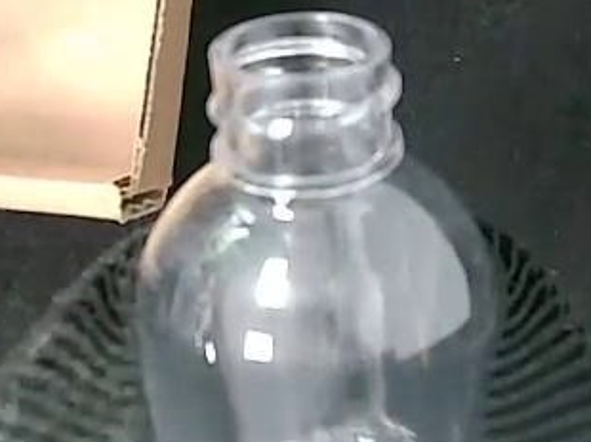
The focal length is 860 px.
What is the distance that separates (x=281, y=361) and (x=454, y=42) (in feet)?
0.427

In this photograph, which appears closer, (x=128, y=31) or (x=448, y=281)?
(x=448, y=281)

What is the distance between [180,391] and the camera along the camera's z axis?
110 millimetres

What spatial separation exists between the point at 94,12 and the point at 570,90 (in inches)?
4.73

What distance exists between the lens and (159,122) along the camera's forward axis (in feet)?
0.617

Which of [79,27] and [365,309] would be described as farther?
[79,27]

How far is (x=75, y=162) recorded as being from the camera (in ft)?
0.702

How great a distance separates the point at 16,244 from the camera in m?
0.220

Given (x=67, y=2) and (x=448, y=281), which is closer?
(x=448, y=281)

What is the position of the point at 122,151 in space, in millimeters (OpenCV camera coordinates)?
(-42, -17, 214)

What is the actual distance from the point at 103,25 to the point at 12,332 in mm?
78

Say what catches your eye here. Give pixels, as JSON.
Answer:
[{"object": "clear open-necked bottle", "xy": [305, 326]}]

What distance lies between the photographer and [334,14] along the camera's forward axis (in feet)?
0.700

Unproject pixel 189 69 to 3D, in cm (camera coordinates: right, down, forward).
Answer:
(-2.7, -3.8, 21.8)

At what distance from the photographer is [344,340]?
10.8 cm

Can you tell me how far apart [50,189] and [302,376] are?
0.094 meters

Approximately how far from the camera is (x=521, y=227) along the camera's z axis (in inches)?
8.60

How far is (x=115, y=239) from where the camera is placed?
21.8cm
